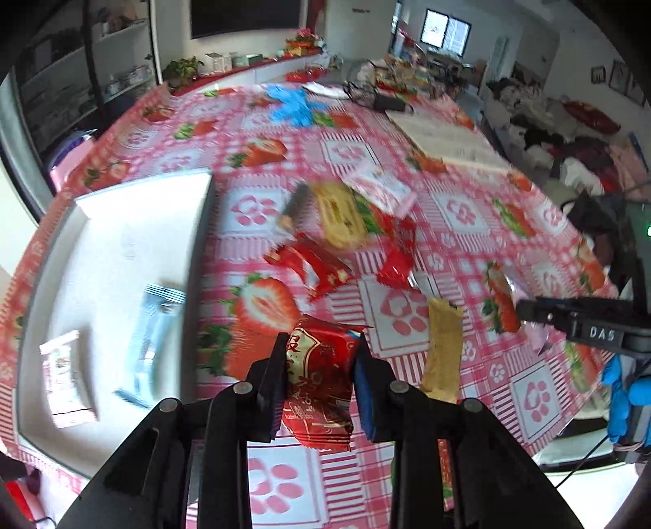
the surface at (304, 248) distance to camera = 19 centimeters
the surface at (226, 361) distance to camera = 16 centimeters
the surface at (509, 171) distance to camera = 37 centimeters
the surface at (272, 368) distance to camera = 9 centimeters
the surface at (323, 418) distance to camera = 9 centimeters
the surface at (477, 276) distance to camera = 23 centimeters
